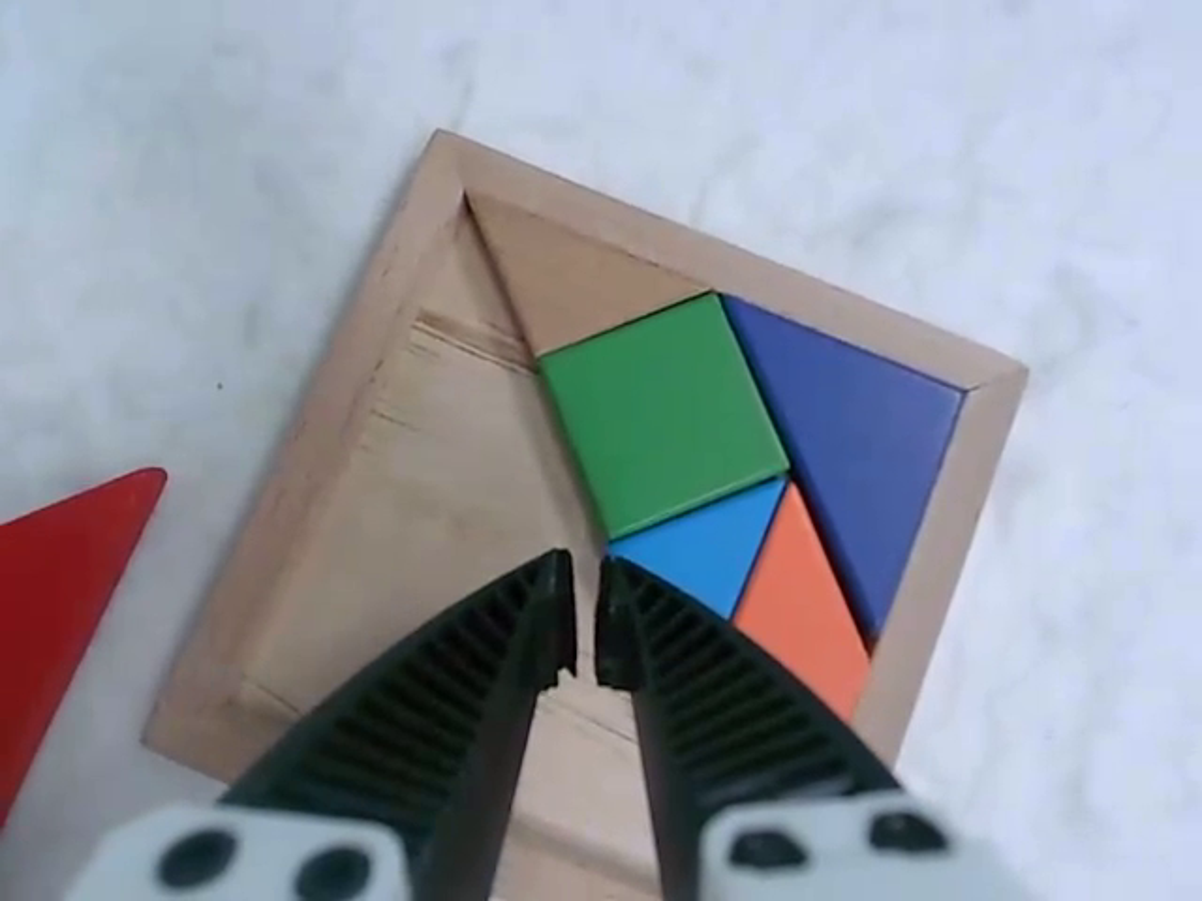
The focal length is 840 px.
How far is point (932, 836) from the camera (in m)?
0.07
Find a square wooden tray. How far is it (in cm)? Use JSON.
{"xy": [350, 404], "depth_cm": 15.0}
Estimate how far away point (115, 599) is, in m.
0.15
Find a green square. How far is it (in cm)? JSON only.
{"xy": [663, 412], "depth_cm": 14.6}
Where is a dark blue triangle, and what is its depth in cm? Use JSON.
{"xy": [855, 451], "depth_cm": 14.5}
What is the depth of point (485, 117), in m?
0.16
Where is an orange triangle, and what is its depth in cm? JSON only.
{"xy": [808, 610], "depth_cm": 14.1}
